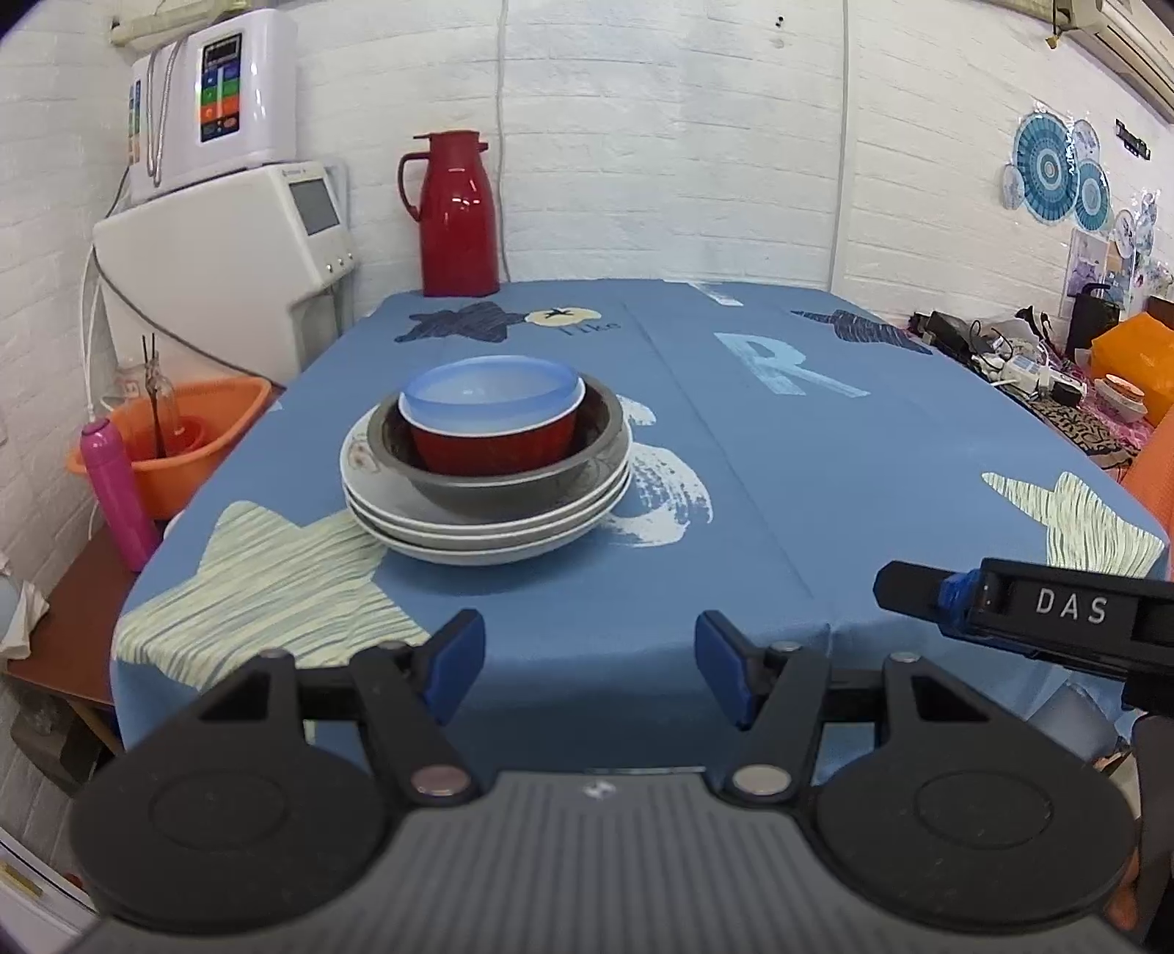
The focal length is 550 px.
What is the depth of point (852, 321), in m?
0.818
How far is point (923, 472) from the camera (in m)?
0.401
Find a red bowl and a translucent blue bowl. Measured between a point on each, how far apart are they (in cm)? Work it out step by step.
Red bowl: at (532, 448), depth: about 28.6 cm
Translucent blue bowl: at (434, 405), depth: about 29.3 cm
Offset across the image: about 6.2 cm
Depth offset = 29.3 - 28.6 = 0.7 cm
Total distance = sqrt(offset across the image^2 + depth offset^2) = sqrt(6.2^2 + 0.7^2) = 6.2 cm
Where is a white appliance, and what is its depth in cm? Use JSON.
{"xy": [238, 263], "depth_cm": 65.9}
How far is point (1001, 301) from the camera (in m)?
1.112
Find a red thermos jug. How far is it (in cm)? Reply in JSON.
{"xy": [458, 227], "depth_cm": 81.5}
